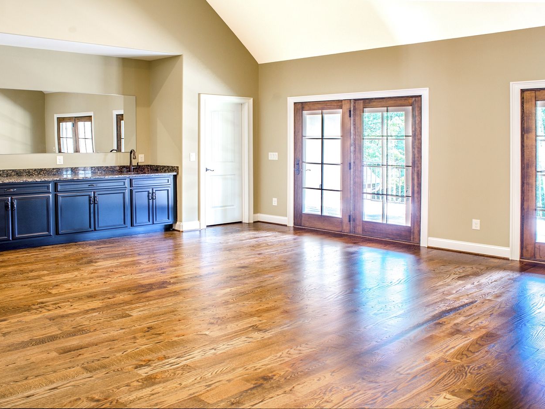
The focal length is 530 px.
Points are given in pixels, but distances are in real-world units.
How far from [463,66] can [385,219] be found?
2.22 metres

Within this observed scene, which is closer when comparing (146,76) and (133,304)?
(133,304)

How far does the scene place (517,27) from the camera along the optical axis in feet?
19.0

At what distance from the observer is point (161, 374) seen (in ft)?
10.0

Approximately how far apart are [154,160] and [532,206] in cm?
534

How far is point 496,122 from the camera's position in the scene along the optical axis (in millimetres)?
6093

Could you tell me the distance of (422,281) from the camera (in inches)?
204

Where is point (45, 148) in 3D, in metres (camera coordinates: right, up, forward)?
(-3.11, 0.77, 7.20)

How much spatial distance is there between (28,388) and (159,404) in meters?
0.78

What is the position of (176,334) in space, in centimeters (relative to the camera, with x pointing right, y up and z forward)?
(-68, -91, 372)

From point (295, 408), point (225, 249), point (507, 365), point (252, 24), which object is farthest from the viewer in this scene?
point (252, 24)

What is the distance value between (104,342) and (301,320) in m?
1.43

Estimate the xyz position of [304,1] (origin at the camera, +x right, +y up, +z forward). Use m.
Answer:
(0.43, 2.68, 6.95)

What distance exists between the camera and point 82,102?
755 cm

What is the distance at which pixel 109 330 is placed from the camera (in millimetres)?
3782

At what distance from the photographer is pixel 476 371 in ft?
10.3

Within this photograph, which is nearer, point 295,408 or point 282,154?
point 295,408

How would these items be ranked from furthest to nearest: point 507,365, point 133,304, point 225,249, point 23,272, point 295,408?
point 225,249, point 23,272, point 133,304, point 507,365, point 295,408

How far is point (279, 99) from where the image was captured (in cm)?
852

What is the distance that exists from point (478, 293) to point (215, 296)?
2.37 metres

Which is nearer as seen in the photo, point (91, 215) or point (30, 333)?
point (30, 333)

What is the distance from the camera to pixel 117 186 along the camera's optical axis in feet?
24.3

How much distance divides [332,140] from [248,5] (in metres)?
2.28
